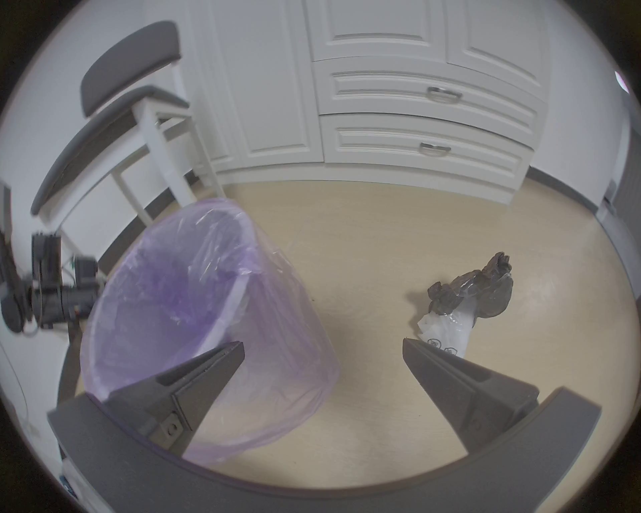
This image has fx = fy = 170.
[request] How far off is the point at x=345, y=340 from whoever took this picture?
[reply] 0.296 m.
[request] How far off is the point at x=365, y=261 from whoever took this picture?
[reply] 0.405 m.
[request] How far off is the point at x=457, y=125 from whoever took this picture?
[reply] 0.370 m.
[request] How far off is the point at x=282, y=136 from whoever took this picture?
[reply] 0.587 m.
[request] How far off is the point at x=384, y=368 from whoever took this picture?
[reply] 0.251 m.
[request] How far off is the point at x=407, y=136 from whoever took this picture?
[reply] 0.465 m.
